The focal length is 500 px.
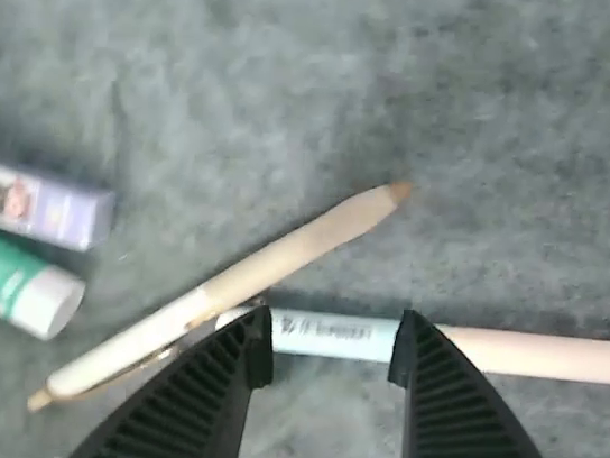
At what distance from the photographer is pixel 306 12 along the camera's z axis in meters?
0.145

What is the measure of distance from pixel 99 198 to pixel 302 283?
0.218 feet

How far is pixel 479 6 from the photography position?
0.457ft

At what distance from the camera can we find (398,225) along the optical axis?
151 mm

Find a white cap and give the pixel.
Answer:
(48, 303)

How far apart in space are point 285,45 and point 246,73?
0.045 feet

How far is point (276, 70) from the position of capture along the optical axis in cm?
14.8

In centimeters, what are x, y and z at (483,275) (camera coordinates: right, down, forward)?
(5.4, 1.4, 15.1)

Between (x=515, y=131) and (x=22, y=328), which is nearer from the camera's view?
(x=515, y=131)

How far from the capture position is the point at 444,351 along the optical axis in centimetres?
11.1

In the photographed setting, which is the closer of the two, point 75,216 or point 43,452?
point 75,216

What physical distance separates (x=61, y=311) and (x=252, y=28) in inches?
4.15

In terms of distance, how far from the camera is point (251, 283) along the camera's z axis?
0.507 ft

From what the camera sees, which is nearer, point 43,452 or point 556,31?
point 556,31

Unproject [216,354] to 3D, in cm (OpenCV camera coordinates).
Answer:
(-2.0, 2.8, 11.2)

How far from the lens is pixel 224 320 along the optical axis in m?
0.159

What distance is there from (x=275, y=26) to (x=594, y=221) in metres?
0.107

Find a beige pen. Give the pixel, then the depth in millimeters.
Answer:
(250, 267), 154 millimeters

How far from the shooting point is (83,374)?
6.55 inches
